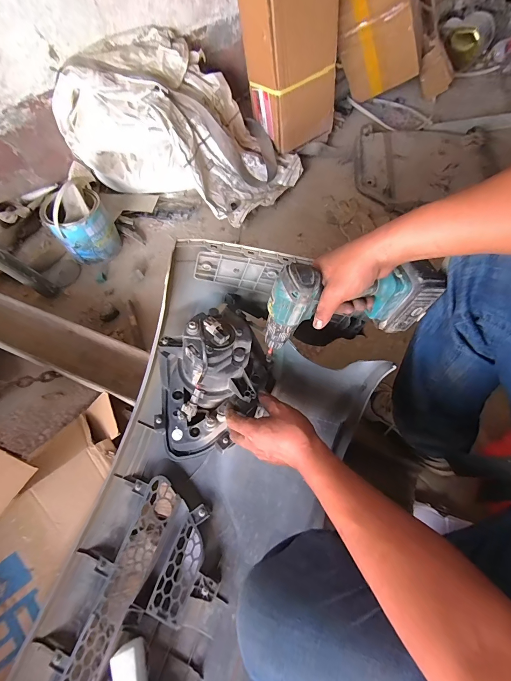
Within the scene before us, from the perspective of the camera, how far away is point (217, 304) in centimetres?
61.2

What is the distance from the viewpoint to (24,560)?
59.7 centimetres

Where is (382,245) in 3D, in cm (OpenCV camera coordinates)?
(14.8, -11.1, 36.0)

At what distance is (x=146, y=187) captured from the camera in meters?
1.034

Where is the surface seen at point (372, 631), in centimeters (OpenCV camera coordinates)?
(11.5, 28.5, 30.3)

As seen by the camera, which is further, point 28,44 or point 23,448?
point 28,44

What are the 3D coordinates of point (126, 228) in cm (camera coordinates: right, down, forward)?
(-41.5, -36.0, 99.2)

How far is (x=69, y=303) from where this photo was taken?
0.893m

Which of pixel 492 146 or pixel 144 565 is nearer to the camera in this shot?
pixel 144 565

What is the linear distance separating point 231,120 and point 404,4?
0.624 metres

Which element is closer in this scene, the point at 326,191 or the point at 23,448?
the point at 23,448

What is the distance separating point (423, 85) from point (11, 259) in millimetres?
1536

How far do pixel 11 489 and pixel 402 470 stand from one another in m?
0.772

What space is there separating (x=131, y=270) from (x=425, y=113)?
50.12 inches

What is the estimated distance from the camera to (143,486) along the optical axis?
60.8 cm

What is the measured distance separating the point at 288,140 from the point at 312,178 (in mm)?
155

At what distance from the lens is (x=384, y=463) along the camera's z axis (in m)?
0.668

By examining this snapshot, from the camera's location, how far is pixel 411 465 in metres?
0.644

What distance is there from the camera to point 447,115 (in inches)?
48.42

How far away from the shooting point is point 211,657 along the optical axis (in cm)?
52.8

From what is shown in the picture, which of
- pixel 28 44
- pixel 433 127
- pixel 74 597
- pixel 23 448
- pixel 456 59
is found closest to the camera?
pixel 74 597

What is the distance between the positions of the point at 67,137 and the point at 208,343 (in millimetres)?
956

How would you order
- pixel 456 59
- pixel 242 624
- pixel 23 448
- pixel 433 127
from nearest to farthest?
pixel 242 624 < pixel 23 448 < pixel 433 127 < pixel 456 59
